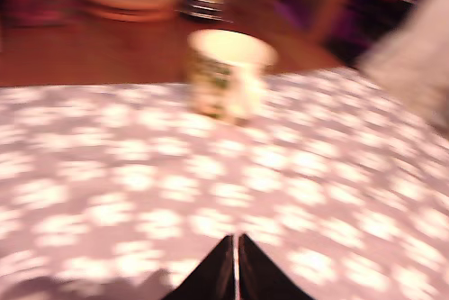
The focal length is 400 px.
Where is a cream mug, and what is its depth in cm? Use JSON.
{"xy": [219, 72], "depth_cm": 42.2}
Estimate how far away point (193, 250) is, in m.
0.315
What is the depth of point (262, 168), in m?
0.408
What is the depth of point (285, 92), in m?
0.550
